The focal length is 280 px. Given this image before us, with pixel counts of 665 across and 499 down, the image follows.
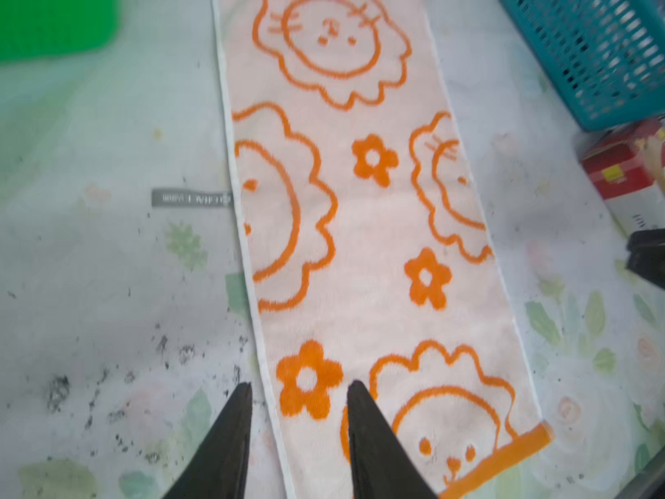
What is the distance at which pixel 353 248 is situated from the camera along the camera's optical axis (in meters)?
0.242

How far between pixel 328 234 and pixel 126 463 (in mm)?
190

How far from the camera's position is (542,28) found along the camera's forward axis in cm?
39.0

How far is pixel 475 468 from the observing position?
0.809ft

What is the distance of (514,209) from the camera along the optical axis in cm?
33.2

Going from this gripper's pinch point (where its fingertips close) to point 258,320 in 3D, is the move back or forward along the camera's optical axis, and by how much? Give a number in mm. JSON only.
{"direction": "forward", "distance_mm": 103}

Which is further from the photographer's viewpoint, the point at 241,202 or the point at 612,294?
the point at 612,294

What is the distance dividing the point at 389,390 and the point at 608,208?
383 millimetres

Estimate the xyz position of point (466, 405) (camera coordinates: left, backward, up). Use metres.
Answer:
(-0.110, -0.255, -0.122)

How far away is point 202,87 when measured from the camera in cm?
21.5

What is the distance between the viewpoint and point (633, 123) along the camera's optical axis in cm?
39.6

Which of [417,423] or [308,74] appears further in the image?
[308,74]

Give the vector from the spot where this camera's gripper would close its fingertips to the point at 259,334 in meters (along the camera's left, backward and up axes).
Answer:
(0.041, -0.102, -0.009)

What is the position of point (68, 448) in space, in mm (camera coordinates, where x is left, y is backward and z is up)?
(148, -144, -104)

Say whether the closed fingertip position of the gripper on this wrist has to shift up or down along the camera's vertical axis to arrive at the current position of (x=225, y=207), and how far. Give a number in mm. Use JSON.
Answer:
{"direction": "up", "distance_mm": 78}

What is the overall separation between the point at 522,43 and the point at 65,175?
549 mm

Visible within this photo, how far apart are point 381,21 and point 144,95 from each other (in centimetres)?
26.2

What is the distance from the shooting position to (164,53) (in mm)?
208

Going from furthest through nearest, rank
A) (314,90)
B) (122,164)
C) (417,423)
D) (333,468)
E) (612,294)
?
(612,294) > (314,90) > (417,423) > (333,468) > (122,164)

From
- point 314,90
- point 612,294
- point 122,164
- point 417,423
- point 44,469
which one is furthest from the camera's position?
point 612,294

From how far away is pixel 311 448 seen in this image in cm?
19.7

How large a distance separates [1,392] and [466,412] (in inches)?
12.60

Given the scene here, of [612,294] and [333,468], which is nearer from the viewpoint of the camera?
[333,468]

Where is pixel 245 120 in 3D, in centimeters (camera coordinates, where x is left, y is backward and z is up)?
(7.4, -22.5, 10.1)

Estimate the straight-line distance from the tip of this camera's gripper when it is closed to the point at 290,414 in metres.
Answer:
0.119

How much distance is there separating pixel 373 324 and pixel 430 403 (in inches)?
2.97

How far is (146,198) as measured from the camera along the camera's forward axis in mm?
183
